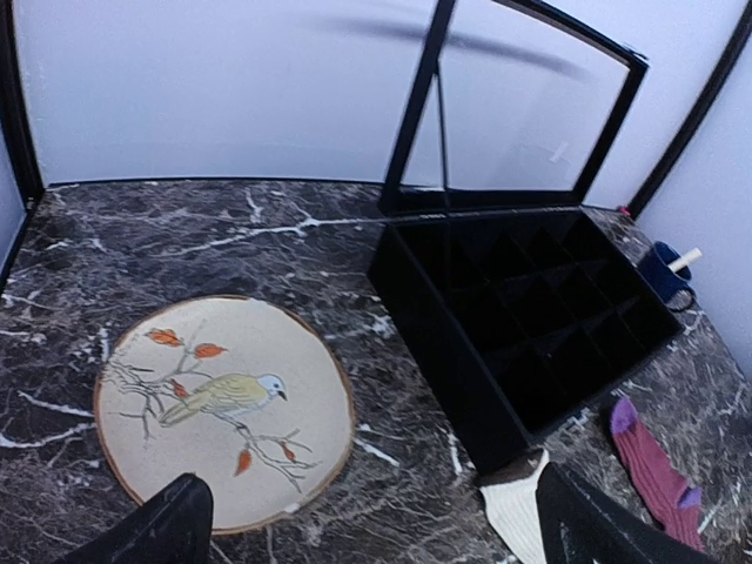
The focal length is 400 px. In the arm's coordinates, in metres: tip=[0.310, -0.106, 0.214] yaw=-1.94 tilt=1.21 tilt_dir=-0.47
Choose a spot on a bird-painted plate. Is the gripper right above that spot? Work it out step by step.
Bird-painted plate: pixel (223, 390)
Where the gripper would land: (293, 561)
Error right in the image ≈ -0.067 m
Error up in the image ≈ 0.123 m
Image right, in the arm's axes = (cos(yaw), sin(yaw)) = (cos(-1.94), sin(-1.94)) = (-0.361, -0.933)
Image up, in the arm's axes = (-sin(yaw), cos(yaw)) = (0.933, -0.361)
Move = error right * image right + error up * image up = -0.067 * (-0.361, -0.933) + 0.123 * (0.933, -0.361) = (0.139, 0.018) m
Target = tip + move = (0.310, -0.106) + (0.139, 0.018) = (0.449, -0.088) m
Length of the move = sqrt(0.139^2 + 0.018^2) = 0.140 m
Lined up (within 0.02 m)? 0.140 >= 0.02, so no
